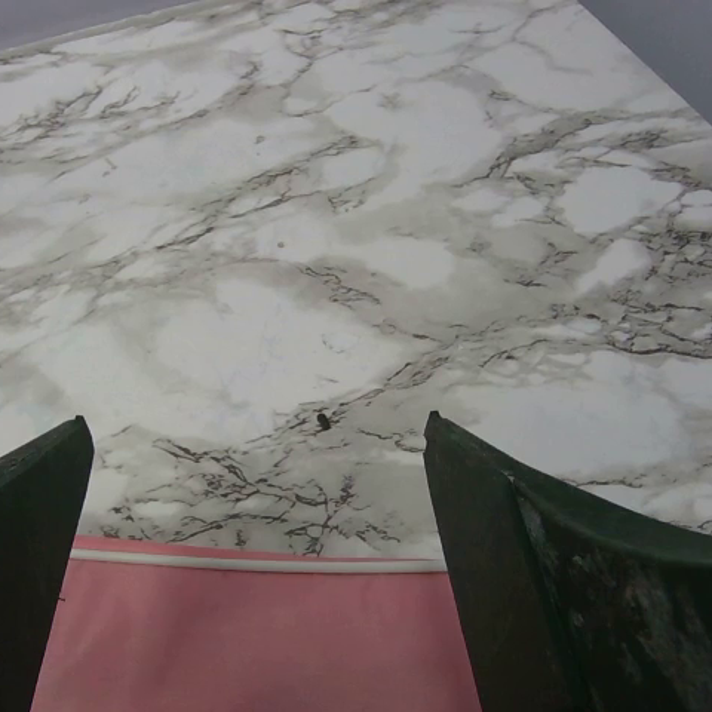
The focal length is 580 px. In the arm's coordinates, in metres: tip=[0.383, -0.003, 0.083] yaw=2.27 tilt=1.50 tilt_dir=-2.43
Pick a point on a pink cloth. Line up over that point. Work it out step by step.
Pink cloth: at (149, 638)
Spot straight below the gripper: (288, 530)
Gap right in the image ≈ -0.035 m
Gap up in the image ≈ -0.040 m
Image right, in the arm's axes = (cos(yaw), sin(yaw)) = (cos(2.27), sin(2.27)) = (-0.644, 0.765)
Image up, in the arm's axes = (-sin(yaw), cos(yaw)) = (-0.765, -0.644)
Move = gap right * image right + gap up * image up = -0.035 * (-0.644, 0.765) + (-0.040) * (-0.765, -0.644) = (0.053, -0.001) m
Goal = tip + move = (0.383, -0.003) + (0.053, -0.001) = (0.436, -0.004) m
Length of the move = sqrt(0.053^2 + (-0.001)^2) = 0.053 m
Lined up before moving (within 0.02 m)? 0.053 >= 0.02, so no
